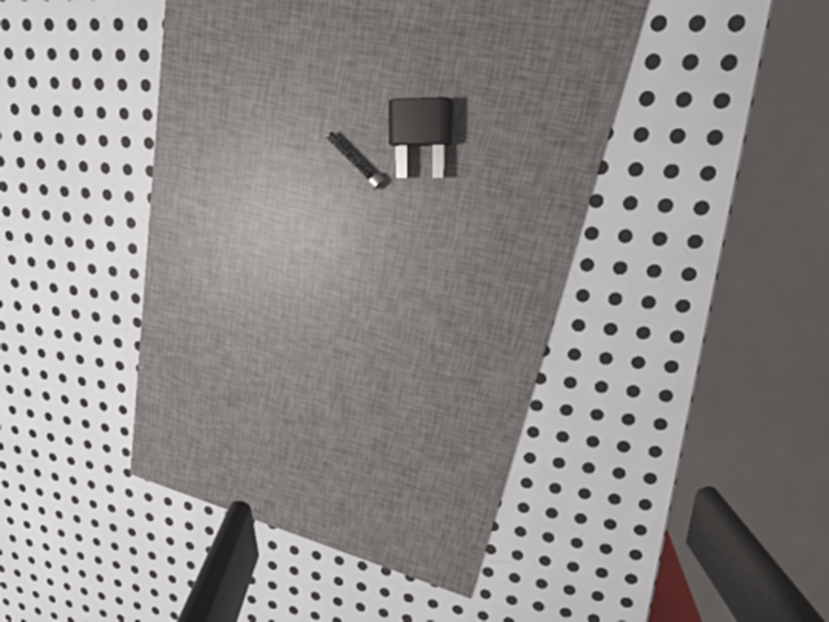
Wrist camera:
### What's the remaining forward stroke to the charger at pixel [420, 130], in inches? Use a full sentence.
In the pointing direction, the distance still to close between the jaws and the charger at pixel [420, 130] is 9.1in.

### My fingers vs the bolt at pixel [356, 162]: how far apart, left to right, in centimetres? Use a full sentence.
The horizontal offset in the image from the tool tip to the bolt at pixel [356, 162] is 4.3cm left.

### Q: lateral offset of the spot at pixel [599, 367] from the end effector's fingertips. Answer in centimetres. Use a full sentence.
The arm's lateral step to align the jaws with the spot at pixel [599, 367] is 10.4cm right.

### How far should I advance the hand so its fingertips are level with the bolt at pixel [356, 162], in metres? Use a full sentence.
The fingertips would draw even with the bolt at pixel [356, 162] after a forward move of 0.249m.

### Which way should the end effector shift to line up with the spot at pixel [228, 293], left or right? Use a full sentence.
In the photo, the spot at pixel [228, 293] is found to the left of the gripper.

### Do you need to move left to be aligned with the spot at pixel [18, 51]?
Yes

